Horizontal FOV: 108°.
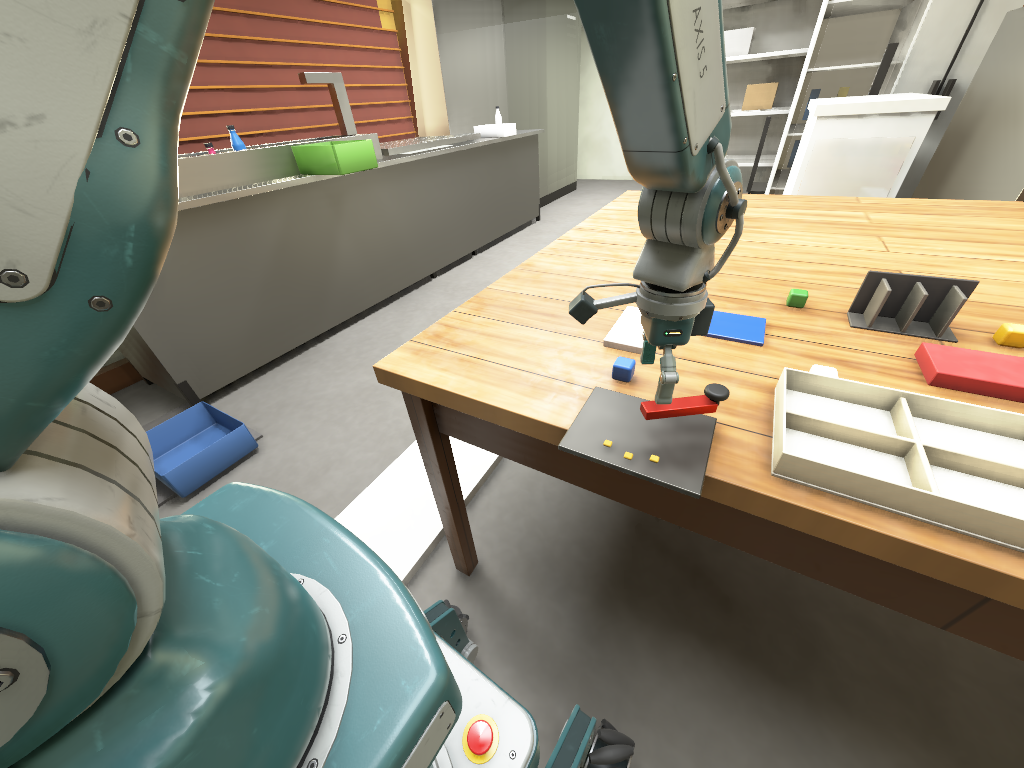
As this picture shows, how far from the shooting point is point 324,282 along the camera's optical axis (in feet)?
7.36

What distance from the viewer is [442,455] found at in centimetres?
82.2

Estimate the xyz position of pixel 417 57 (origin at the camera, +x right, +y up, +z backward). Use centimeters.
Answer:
(-74.9, 258.9, -298.2)

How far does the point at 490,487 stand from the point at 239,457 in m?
1.05

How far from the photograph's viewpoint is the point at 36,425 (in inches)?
3.95

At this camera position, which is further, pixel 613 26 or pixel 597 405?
pixel 597 405

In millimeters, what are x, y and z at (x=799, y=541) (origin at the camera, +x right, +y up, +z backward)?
(372, -204, -486)

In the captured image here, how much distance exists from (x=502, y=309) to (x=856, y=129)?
2.40m

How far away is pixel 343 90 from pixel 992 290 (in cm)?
299.4

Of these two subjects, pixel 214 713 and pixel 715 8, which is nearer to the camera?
pixel 214 713

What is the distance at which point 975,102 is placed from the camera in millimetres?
1815

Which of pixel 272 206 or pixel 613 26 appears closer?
pixel 613 26

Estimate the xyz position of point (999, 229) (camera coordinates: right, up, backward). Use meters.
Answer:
(1.322, 0.419, -1.020)

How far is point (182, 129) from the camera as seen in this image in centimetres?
202.9

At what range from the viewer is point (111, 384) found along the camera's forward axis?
79.71 inches

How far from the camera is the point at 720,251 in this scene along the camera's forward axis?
102.9cm

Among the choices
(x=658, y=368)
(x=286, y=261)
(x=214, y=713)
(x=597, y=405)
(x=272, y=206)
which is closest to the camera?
(x=214, y=713)

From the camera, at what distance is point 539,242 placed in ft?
12.13

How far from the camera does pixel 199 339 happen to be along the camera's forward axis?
5.808 ft

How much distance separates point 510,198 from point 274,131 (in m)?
2.02

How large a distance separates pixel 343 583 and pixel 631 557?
1045 mm

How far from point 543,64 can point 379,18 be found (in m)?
2.03

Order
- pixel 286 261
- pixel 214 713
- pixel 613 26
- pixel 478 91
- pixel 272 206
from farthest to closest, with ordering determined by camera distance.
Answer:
pixel 478 91, pixel 286 261, pixel 272 206, pixel 613 26, pixel 214 713
